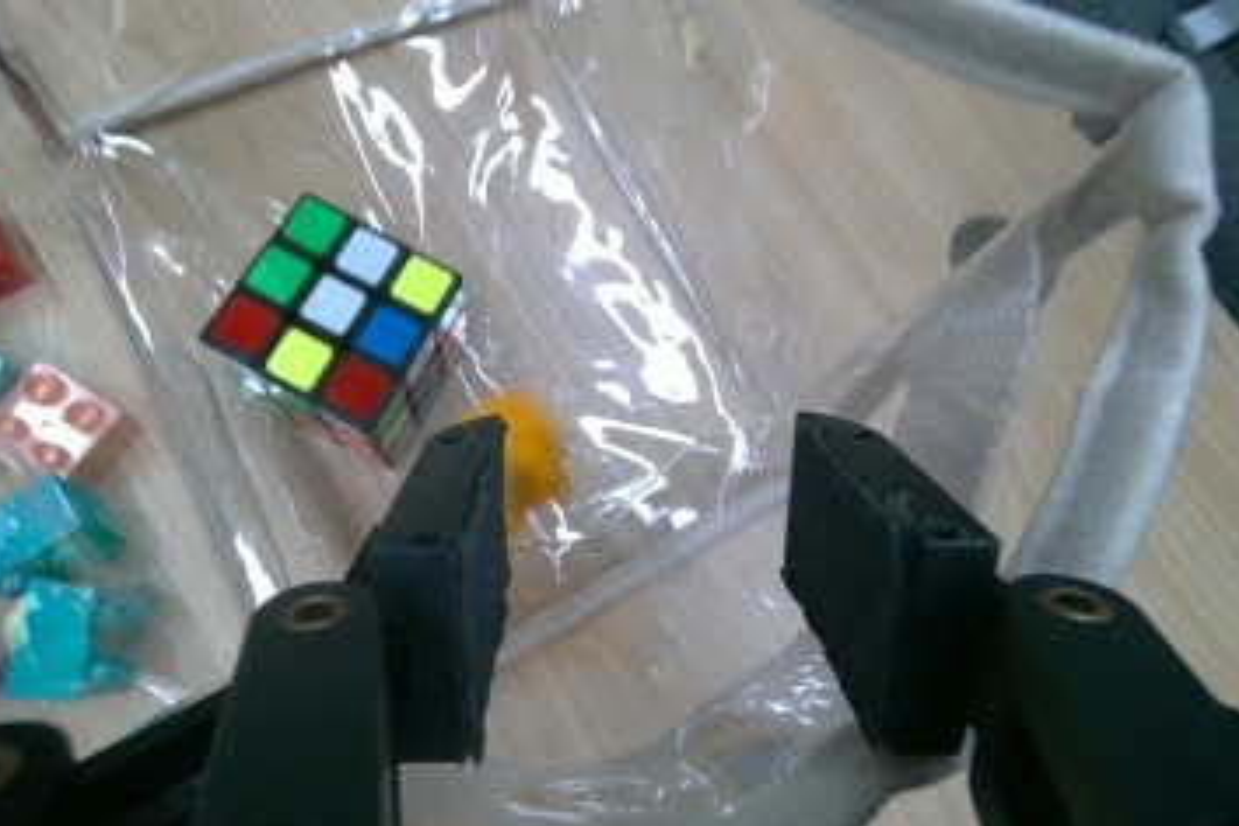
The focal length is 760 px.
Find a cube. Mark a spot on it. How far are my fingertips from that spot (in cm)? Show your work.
Where the fingertips would meet: at (647, 465), depth ≈ 11.2 cm
Cube: at (54, 428), depth ≈ 23.6 cm
Forward = object depth - fingertip depth = 23.6 - 11.2 = 12.4 cm
Right of the fingertips ≈ -17.5 cm
Down from the fingertips ≈ -0.4 cm
Straight-line distance = √(forward² + right² + down²) = √(12.4² + (-17.5)² + (-0.4)²) = 21.5 cm
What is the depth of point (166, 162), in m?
0.285
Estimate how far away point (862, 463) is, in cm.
8.5
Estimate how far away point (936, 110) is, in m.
0.352
